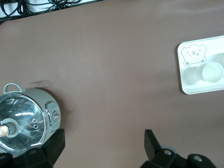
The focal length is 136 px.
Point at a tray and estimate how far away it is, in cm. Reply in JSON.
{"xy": [189, 84], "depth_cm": 57.7}
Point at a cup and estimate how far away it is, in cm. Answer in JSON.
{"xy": [213, 71], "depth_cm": 49.2}
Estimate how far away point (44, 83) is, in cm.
61.9
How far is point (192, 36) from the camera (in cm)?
56.5
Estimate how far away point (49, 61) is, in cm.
60.9
